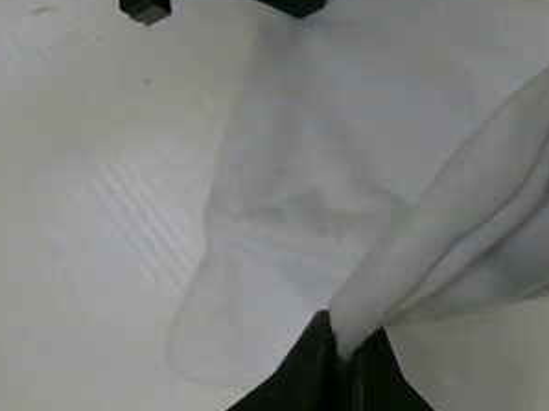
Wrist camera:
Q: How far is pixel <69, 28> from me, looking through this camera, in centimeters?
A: Its depth is about 30.1 cm.
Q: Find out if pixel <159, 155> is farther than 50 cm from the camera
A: No.
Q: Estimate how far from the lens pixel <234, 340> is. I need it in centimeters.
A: The camera is 30.1 cm from pixel <234, 340>.
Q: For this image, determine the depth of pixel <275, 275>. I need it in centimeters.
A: I'd estimate 29.1 cm.
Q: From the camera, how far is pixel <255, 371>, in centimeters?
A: Depth: 30.0 cm.
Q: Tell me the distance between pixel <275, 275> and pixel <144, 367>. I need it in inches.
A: Estimated: 3.0 in.
